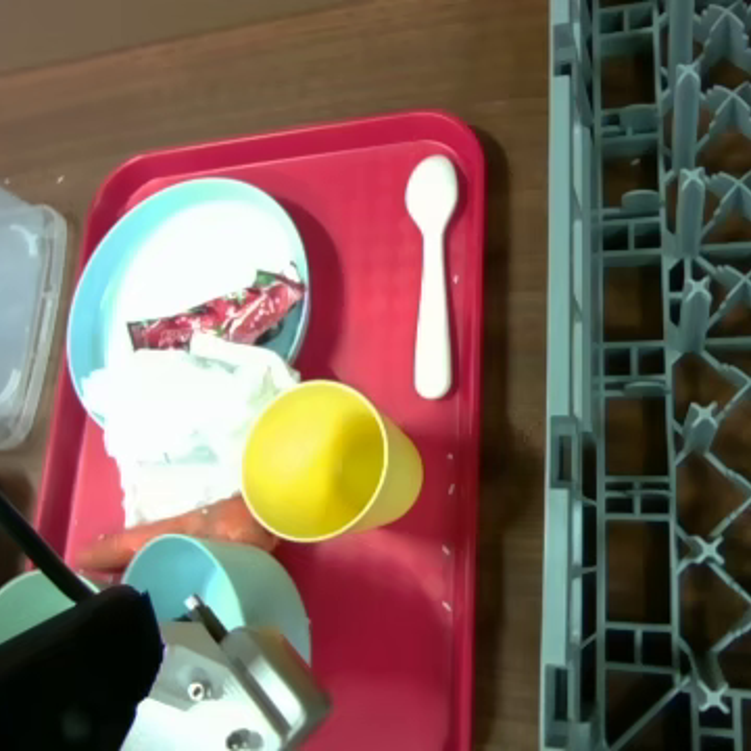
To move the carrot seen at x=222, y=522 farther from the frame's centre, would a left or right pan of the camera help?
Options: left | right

right

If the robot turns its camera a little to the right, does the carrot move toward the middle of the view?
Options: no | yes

no

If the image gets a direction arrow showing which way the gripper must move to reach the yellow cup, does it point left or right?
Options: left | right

left

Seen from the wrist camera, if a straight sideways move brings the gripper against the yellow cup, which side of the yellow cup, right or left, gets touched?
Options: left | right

right

